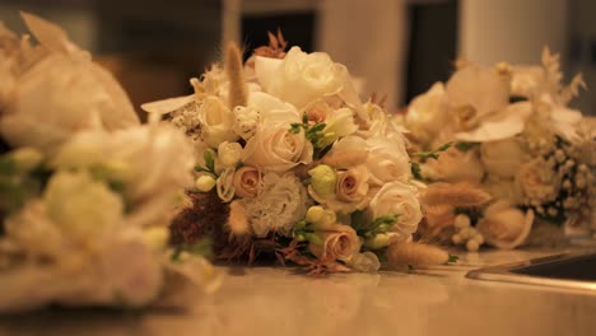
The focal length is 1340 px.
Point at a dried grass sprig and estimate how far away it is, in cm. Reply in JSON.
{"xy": [455, 195], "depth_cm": 121.5}
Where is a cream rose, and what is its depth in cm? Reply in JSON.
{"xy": [301, 77], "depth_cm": 116.6}
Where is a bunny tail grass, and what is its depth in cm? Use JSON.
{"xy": [236, 77], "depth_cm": 109.7}
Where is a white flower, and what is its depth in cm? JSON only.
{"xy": [134, 158], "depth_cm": 87.6}
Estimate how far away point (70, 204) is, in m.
0.838
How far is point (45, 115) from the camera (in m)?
0.876
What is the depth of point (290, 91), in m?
1.172
